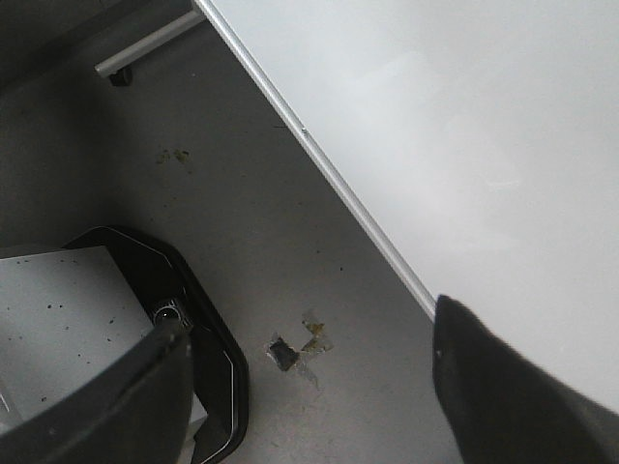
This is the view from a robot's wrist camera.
<question>Which one's nearer, point (x=506, y=247) or point (x=53, y=273)?</question>
<answer>point (x=506, y=247)</answer>
<question>I'm wondering how far point (x=383, y=334) is from point (x=506, y=247). (Unit: cm) A rough figure will do.</question>
<answer>76</answer>
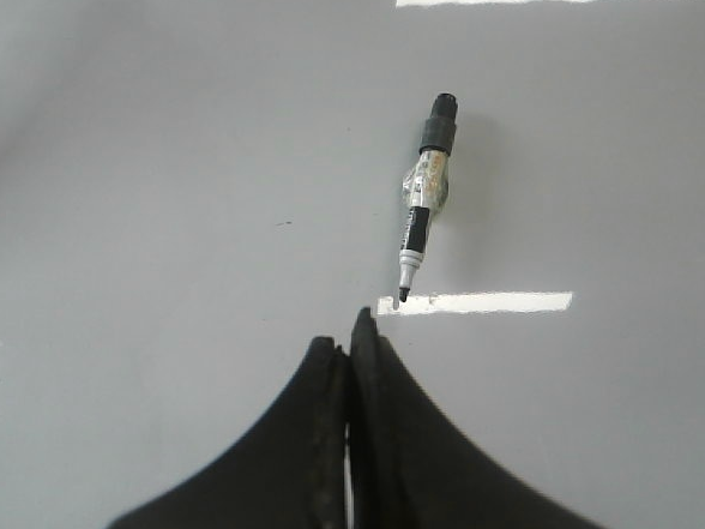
<question>I'm wondering how far point (x=679, y=265) is from point (x=181, y=323). (Unit: cm) A rough figure will do.</question>
<answer>32</answer>
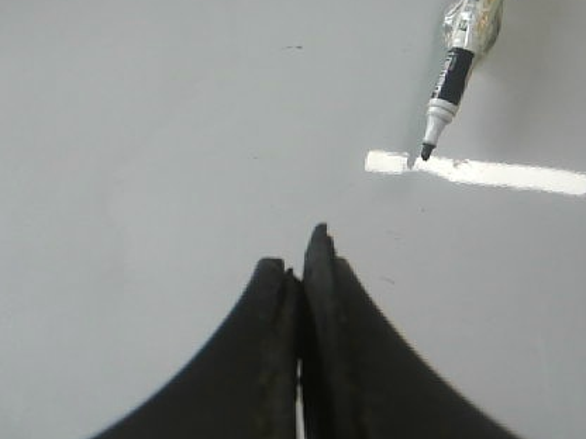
<question>I'm wondering how far point (x=242, y=246) is from point (x=300, y=284). (Unit: cm) A rough figure will do.</question>
<answer>24</answer>
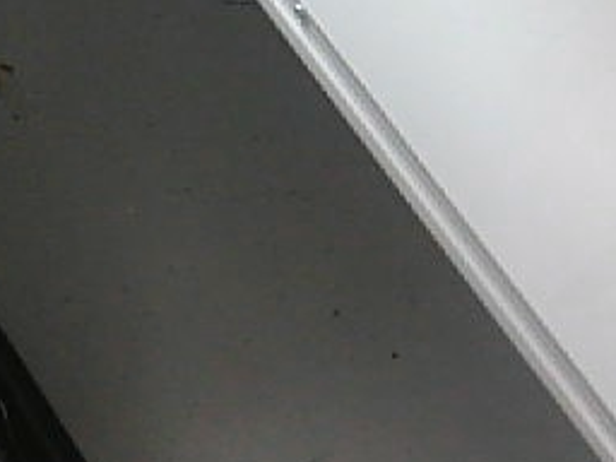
<question>I'm wondering how far point (x=383, y=251) is from point (x=472, y=8). (Unit: cm) A rough figure will do.</question>
<answer>73</answer>
